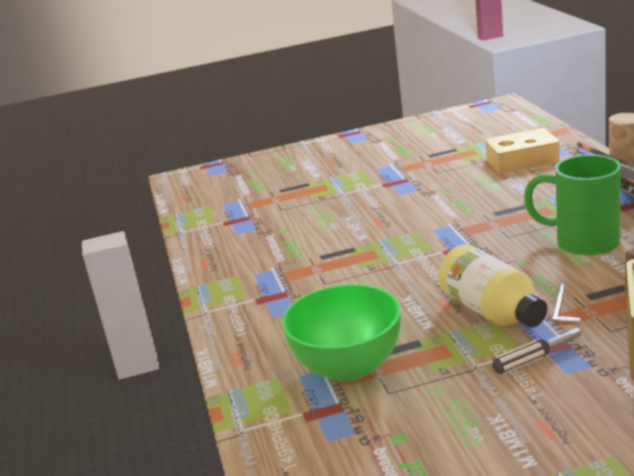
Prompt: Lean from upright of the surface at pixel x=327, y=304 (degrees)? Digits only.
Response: 12

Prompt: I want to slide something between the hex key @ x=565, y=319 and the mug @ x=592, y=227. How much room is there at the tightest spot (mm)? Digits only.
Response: 70

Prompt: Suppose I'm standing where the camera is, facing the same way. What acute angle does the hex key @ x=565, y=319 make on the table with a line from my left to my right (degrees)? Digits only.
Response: 70

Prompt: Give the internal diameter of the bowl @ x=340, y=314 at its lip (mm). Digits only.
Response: 106

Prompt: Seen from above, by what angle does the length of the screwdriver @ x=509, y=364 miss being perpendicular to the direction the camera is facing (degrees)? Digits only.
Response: 25

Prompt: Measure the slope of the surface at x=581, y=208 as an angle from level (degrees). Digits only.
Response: 90

